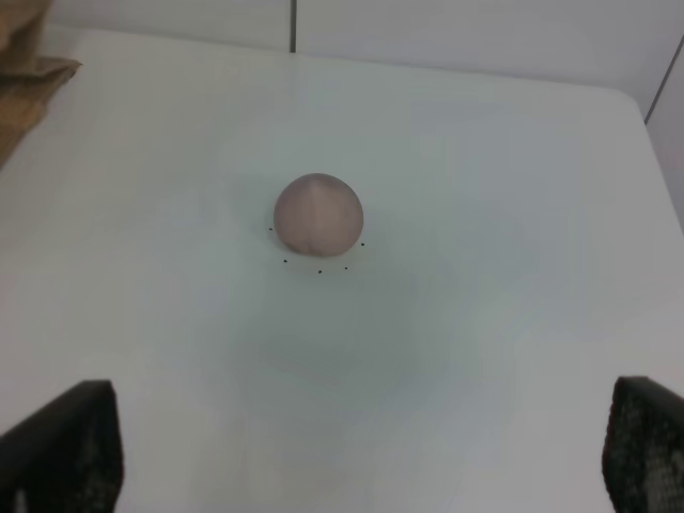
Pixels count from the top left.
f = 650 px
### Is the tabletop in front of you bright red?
No, it's white.

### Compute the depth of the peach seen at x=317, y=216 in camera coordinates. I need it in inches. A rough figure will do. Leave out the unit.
18

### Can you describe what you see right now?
A rounded pinkish object sits on a pale surface with a few small dark dots near it, a brown crumpled item is at the upper left, and dark gripper tips show at the bottom corners.

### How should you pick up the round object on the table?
Close the fingers gently around its sides, since it could roll or be soft.

